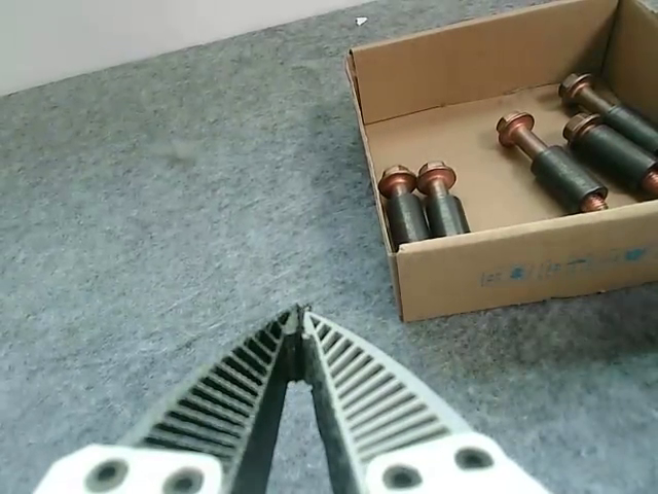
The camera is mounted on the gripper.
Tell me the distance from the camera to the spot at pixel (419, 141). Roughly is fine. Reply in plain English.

Around 28 cm.

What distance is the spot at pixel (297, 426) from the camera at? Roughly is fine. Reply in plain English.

Maybe 19 cm.

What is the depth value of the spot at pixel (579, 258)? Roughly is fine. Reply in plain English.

It's roughly 18 cm from the lens.

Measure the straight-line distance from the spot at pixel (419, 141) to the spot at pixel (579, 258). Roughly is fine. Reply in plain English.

Roughly 13 cm.

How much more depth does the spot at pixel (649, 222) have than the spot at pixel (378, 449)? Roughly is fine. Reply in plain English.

Close to 8 cm.

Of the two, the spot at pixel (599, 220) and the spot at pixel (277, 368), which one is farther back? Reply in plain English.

the spot at pixel (599, 220)

